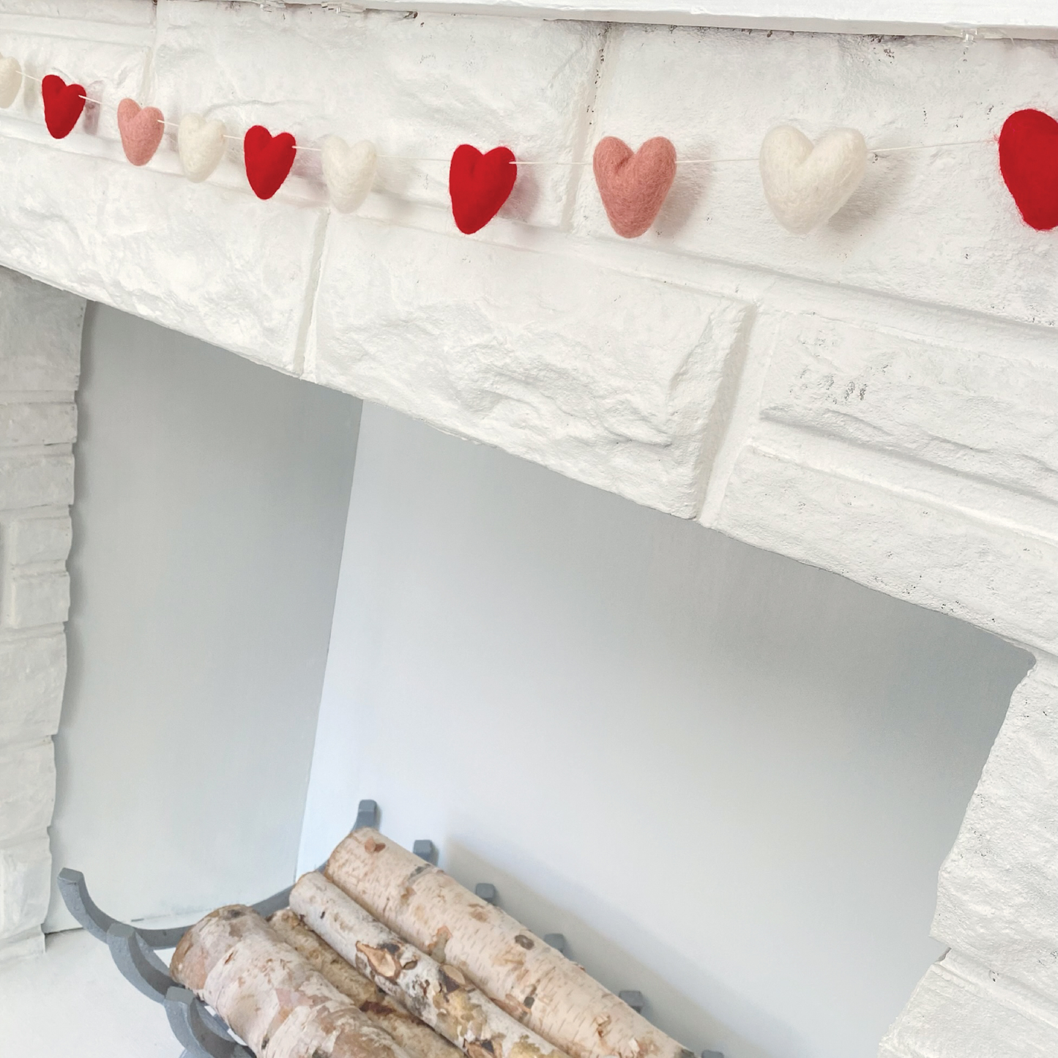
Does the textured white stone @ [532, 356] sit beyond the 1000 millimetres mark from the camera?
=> No
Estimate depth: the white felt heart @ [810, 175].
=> 693 millimetres
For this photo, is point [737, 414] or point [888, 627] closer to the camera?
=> Point [737, 414]
